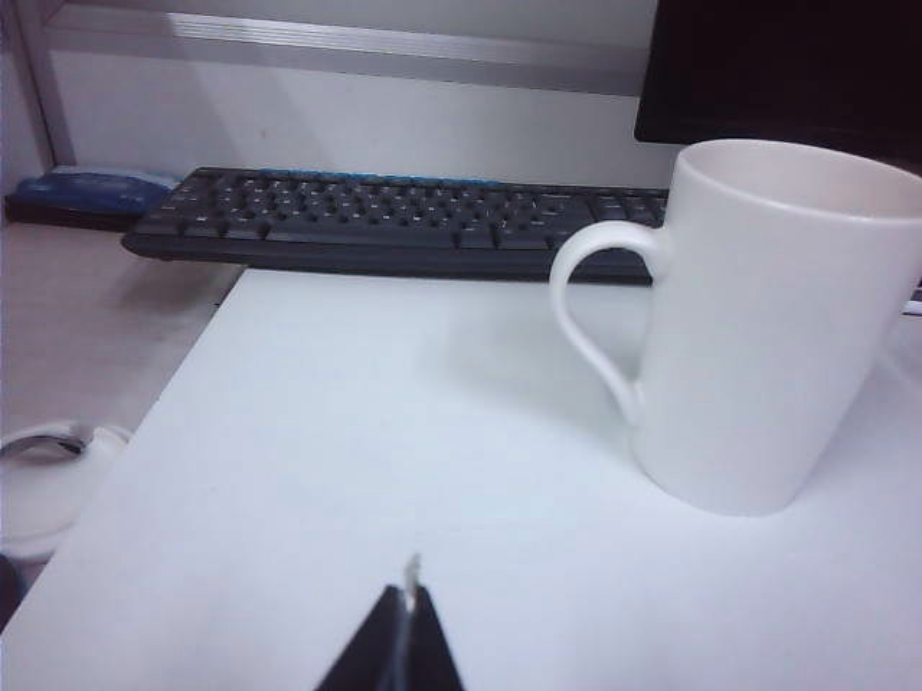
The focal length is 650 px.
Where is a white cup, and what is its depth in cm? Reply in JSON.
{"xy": [782, 258], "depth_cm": 19.4}
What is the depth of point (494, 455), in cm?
27.0
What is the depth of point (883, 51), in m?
0.37
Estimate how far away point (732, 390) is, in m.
0.22
